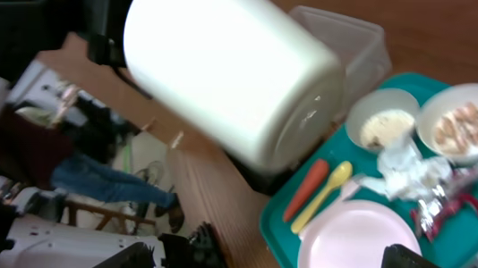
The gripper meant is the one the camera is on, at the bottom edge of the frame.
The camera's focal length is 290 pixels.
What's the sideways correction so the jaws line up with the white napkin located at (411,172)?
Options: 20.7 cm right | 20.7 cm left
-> 20.7 cm right
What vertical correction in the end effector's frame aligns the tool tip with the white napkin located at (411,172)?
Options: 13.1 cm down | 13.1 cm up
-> 13.1 cm down
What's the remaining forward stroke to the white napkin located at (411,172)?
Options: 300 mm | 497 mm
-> 300 mm
